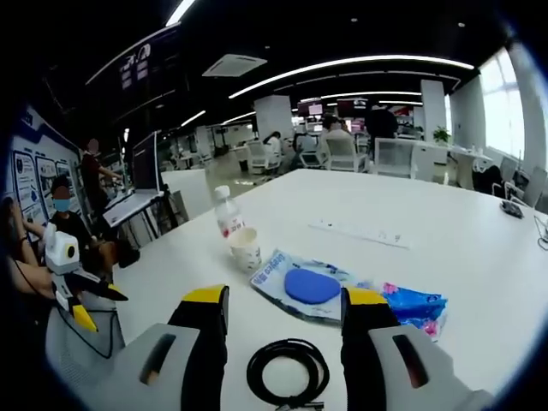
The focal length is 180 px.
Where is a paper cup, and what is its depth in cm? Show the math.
Location: (242, 240)
Opposite edges: (232, 254), (259, 245)
Apparent size = sqrt((259 - 232)**2 + (254 - 245)**2) = 28 px
Actual size ~ 5.8 cm
Depth = focal length * actual size / apparent size = 180 * 5.8 / 28 = 37.3 cm
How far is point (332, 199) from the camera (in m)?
0.673
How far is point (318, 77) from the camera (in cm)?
416.8
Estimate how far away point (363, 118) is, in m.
2.699
